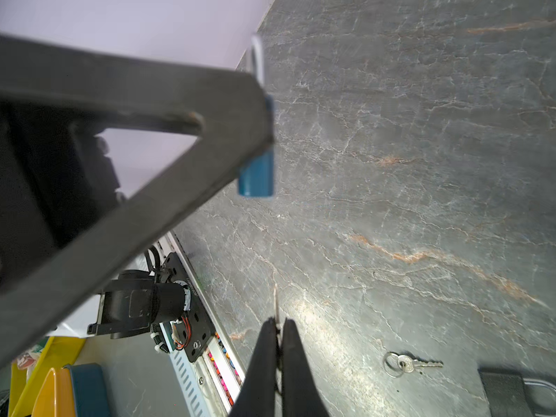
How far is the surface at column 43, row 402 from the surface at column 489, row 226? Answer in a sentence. Going straight from the surface at column 43, row 402 to the surface at column 489, row 226 covers 88.8 cm.
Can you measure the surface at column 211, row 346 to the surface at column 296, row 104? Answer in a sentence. The straight-line distance between the surface at column 211, row 346 and the surface at column 296, row 104 is 41.3 cm.
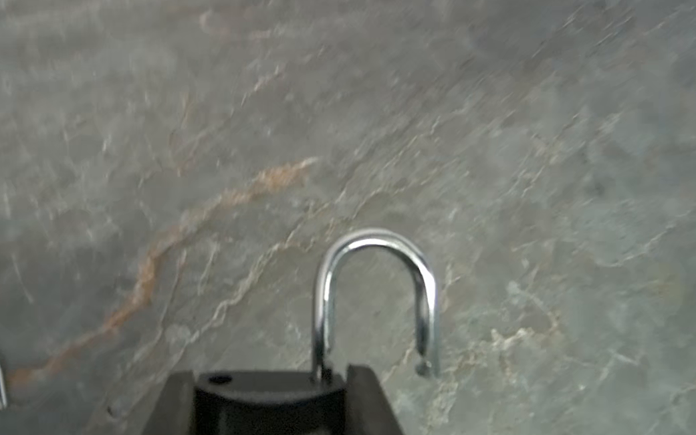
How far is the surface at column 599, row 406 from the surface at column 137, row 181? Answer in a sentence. Going straight from the surface at column 599, row 406 to the surface at column 137, row 181 covers 23.0 cm.
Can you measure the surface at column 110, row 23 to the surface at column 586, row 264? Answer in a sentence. The straight-line distance between the surface at column 110, row 23 and the surface at column 586, row 264 is 27.9 cm.
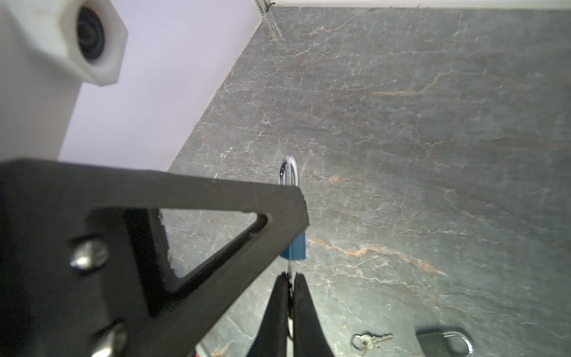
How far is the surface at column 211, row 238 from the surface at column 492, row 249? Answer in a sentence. Going straight from the surface at column 211, row 238 to the surface at column 492, row 249 covers 44.0 cm.
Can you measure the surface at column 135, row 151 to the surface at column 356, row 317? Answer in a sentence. The straight-line distance between the surface at column 135, row 151 and the surface at column 356, row 317 is 56.9 cm.
